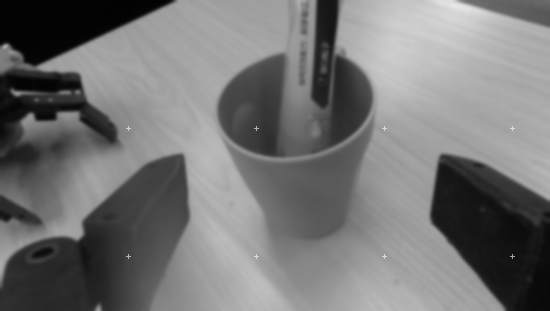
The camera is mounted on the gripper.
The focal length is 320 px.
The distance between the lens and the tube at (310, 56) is 15.4 cm.
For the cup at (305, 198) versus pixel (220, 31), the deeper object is pixel (220, 31).
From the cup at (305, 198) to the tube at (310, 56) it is 7.2 cm.
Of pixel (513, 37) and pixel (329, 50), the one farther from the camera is pixel (513, 37).
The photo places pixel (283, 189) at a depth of 16.4 cm.
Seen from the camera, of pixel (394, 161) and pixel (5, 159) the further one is pixel (5, 159).
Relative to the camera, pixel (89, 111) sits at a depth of 29.9 cm.
